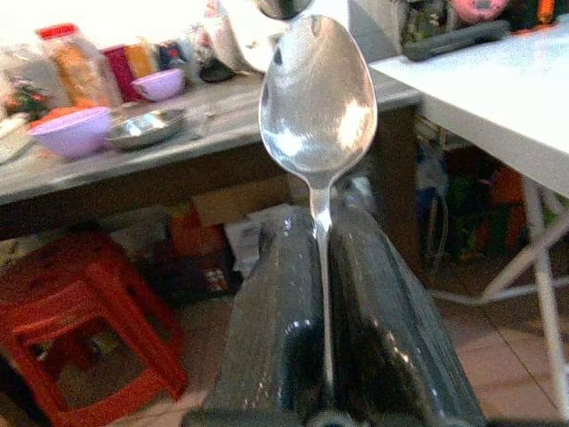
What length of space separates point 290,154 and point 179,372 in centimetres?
106.2

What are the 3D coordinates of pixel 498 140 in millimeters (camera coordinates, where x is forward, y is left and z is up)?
(401, -238, 76)

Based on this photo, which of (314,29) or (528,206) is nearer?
(314,29)

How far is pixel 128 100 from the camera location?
3.660ft

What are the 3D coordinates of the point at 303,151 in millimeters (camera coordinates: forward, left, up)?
(114, -6, 18)

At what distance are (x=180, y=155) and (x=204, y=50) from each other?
0.658 meters

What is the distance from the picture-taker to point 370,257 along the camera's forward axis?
69 mm

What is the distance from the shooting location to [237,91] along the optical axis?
88.2 cm

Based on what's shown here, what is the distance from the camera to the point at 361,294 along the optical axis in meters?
0.062

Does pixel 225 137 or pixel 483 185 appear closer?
pixel 225 137

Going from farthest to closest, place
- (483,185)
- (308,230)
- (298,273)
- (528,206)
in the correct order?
(483,185) > (528,206) > (308,230) > (298,273)

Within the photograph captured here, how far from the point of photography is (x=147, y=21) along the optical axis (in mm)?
1110

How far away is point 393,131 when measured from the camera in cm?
59.7

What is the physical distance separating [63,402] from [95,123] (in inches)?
29.03

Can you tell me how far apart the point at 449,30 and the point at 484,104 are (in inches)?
20.33

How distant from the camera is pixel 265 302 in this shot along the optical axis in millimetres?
62

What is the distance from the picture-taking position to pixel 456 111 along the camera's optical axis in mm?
479

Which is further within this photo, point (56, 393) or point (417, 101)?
point (56, 393)

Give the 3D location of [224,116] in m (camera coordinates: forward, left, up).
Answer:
(0.695, 0.116, 0.177)

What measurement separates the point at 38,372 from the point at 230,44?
102.1 cm

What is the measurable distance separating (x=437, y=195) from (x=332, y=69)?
93.6 centimetres

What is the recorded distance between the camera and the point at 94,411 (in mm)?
915

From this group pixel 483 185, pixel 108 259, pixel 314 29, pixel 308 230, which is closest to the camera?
pixel 308 230
